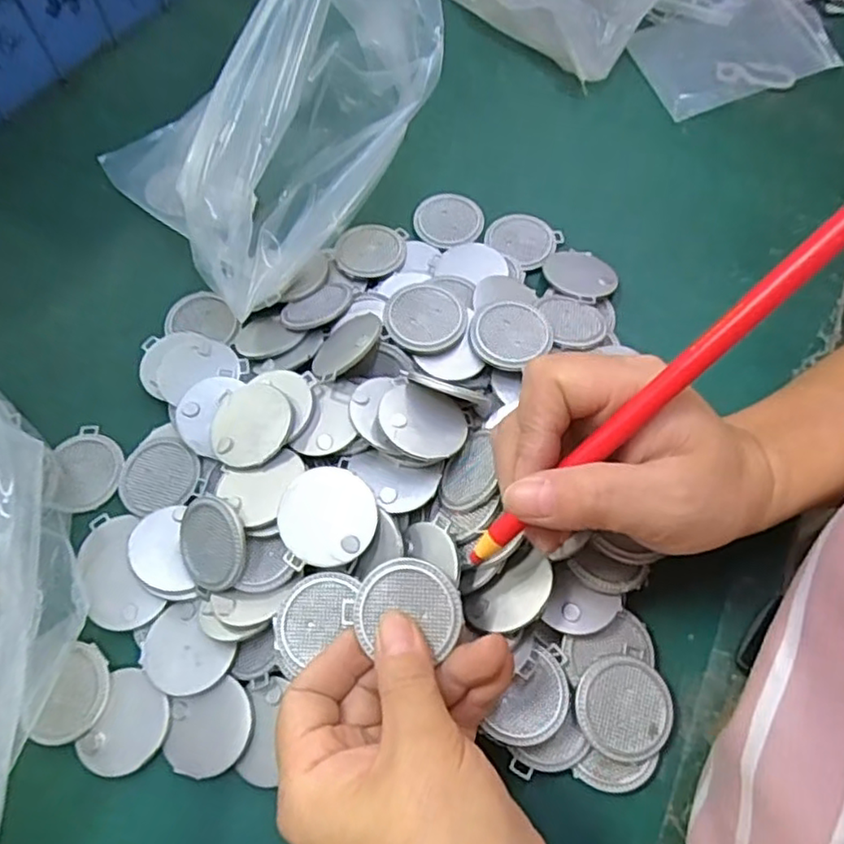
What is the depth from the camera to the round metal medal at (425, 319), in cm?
32.1
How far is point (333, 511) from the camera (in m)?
0.27
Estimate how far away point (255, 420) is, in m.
0.30
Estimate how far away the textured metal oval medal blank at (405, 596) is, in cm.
24.4
